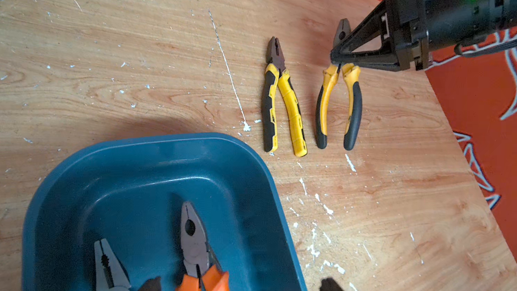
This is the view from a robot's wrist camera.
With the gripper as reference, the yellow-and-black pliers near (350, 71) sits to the right.
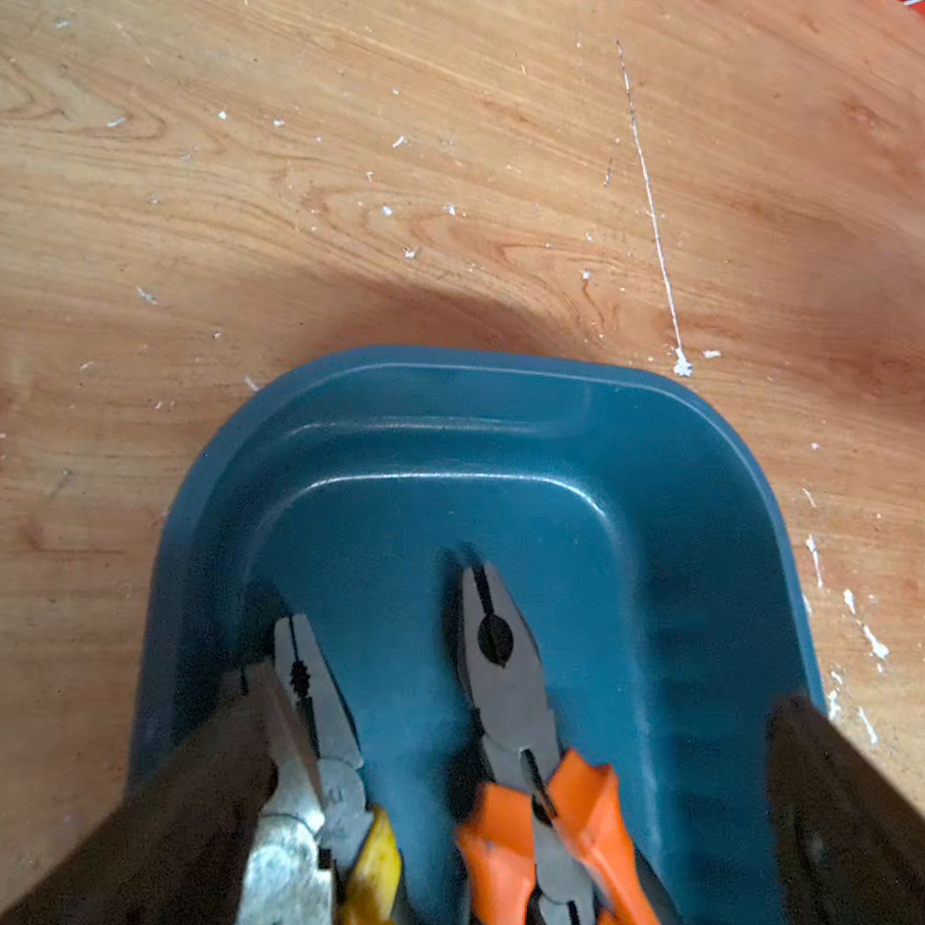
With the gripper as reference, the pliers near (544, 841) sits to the right.
